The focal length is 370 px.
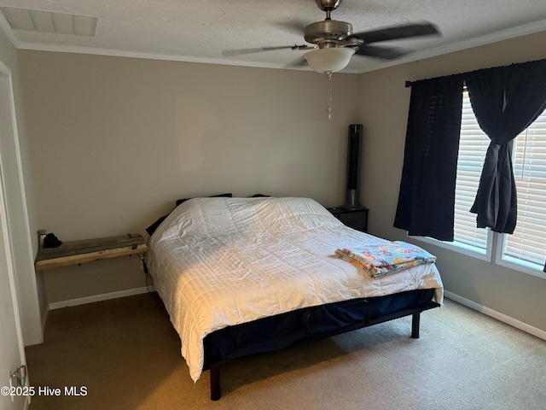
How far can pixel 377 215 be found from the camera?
4.38 meters

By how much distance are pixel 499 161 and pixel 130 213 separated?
3.30 m

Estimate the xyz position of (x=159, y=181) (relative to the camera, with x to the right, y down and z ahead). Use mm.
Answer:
(-1121, -233, 3639)

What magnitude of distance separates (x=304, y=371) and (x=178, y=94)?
8.97ft

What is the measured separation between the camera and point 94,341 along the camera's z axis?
2822mm

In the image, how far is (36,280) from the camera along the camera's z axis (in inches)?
111

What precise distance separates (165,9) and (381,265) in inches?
84.8

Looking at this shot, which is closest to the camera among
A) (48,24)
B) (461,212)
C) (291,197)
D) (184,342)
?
(184,342)

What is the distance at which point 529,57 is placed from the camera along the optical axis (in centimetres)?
276

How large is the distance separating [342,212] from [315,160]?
27.7 inches

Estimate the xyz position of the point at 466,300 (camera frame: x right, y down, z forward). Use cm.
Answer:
(179, 88, 339)

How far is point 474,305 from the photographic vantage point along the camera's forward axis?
10.9ft

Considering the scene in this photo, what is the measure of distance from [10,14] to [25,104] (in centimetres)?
89

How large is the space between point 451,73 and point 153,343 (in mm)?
3437

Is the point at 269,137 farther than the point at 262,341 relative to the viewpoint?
Yes

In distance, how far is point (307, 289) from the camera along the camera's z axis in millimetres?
2289

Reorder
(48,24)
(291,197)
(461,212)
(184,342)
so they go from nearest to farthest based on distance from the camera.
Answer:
(184,342) → (48,24) → (461,212) → (291,197)

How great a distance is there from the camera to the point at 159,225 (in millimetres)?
3521

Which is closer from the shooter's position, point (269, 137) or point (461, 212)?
point (461, 212)

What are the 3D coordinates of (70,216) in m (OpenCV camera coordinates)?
(-1.84, 0.10, 3.34)

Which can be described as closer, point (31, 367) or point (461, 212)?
point (31, 367)

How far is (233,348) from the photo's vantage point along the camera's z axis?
6.98 feet

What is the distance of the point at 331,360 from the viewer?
2.56m
